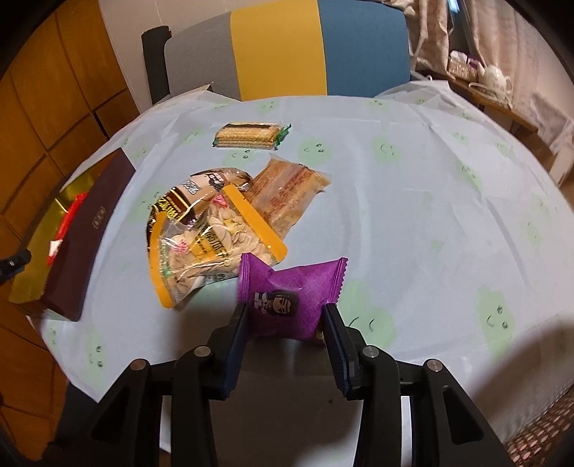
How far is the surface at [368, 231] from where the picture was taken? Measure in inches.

6.8 inches

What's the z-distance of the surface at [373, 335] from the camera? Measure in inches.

4.9 inches

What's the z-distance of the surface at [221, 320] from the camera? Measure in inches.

5.6 inches

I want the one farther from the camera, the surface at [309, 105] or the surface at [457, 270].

the surface at [309, 105]

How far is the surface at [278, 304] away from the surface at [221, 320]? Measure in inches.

2.1 inches

